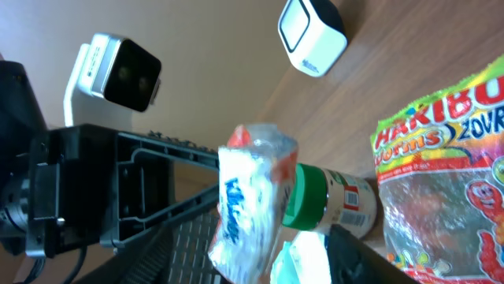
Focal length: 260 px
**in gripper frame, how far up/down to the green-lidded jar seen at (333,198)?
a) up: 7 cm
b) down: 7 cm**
b)

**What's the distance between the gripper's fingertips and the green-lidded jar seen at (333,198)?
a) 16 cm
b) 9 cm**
a)

